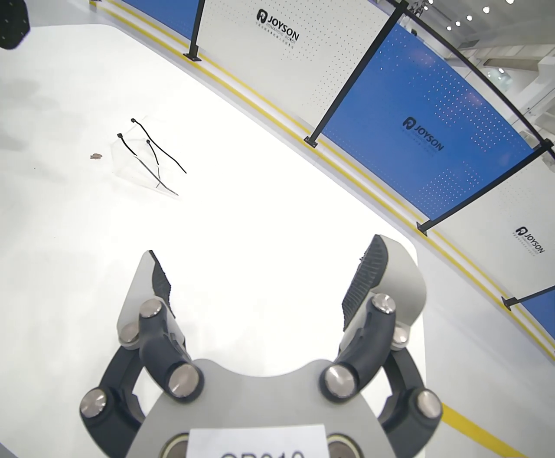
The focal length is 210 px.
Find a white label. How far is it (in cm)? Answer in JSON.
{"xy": [288, 441], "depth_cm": 4.7}
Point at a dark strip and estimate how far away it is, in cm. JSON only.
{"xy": [401, 7], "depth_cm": 119.4}
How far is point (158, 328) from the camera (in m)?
0.074
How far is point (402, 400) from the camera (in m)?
0.067
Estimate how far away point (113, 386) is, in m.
0.071
